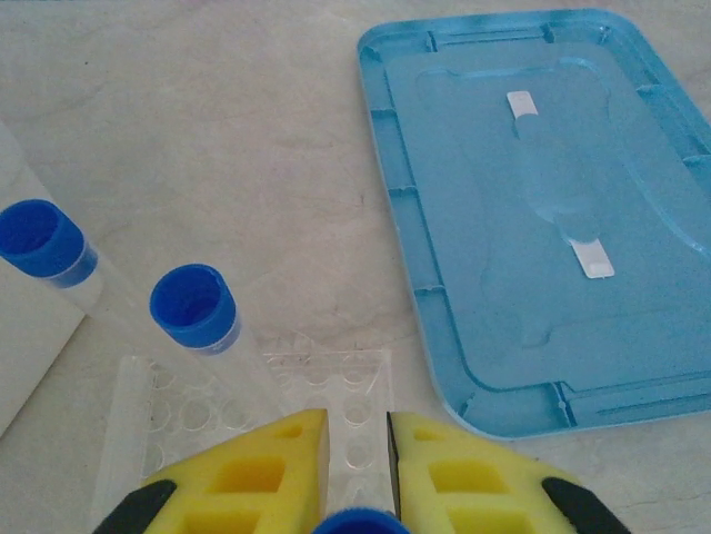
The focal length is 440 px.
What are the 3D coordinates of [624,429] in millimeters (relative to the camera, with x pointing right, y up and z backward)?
(148, -87, -234)

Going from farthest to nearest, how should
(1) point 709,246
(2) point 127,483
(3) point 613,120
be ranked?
1. (3) point 613,120
2. (1) point 709,246
3. (2) point 127,483

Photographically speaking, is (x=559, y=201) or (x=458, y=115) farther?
(x=458, y=115)

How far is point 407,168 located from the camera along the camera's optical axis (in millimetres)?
309

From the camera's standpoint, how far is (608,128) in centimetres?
33.0

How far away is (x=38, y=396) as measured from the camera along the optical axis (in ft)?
0.771

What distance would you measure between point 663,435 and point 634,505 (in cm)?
4.2

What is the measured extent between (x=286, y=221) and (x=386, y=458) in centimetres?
16.2

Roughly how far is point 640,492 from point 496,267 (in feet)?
0.452

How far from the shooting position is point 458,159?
1.025 feet

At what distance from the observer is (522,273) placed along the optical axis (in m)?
0.271

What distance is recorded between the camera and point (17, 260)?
0.093m

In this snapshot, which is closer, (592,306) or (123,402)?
(123,402)

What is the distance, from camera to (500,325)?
0.835ft

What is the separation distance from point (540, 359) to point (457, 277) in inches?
2.61

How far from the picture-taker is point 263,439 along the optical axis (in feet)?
0.248

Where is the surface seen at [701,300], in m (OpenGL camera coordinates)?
(0.214, -0.020, -0.264)

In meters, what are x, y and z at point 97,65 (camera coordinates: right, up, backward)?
(-0.210, 0.169, -0.359)

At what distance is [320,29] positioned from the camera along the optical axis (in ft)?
1.268

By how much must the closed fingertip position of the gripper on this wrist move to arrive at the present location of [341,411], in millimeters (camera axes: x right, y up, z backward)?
(-6, -32, -112)

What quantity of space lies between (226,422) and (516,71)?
0.343 m

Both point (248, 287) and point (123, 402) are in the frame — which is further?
point (248, 287)

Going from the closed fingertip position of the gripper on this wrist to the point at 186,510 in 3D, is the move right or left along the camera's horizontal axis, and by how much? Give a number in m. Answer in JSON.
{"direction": "left", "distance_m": 0.023}

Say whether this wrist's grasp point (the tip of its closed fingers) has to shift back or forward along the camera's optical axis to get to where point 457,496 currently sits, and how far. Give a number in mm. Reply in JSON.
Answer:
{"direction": "back", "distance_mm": 34}

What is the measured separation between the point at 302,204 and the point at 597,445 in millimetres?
225

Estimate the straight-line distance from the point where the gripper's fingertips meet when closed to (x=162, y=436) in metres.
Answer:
0.154

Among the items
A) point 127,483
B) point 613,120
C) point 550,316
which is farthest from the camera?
point 613,120
